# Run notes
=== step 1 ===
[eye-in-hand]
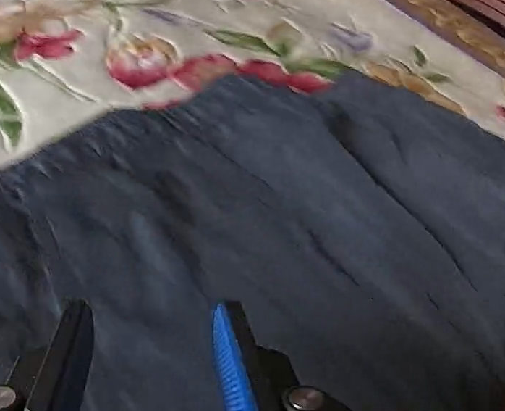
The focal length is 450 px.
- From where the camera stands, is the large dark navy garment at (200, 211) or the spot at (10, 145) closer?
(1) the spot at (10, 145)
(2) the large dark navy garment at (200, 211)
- (2)
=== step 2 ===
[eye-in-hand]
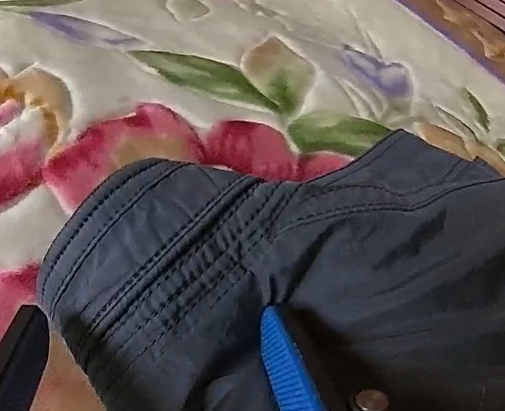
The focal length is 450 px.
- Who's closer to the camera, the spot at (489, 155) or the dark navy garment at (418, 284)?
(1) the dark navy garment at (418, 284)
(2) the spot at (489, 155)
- (1)
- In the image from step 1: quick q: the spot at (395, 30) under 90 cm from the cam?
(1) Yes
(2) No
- (1)
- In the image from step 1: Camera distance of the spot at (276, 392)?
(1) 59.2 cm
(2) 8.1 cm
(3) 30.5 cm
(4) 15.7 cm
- (2)
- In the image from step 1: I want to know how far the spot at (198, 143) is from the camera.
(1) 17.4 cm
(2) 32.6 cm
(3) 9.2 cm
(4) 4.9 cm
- (2)
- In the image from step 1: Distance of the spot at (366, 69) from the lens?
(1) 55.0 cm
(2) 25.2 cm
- (1)
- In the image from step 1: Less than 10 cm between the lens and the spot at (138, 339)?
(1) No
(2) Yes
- (1)
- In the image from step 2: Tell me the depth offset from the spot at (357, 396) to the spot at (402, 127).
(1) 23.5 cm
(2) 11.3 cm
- (1)
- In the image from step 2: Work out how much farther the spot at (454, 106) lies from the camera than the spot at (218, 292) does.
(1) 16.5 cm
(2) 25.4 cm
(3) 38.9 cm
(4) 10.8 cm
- (2)
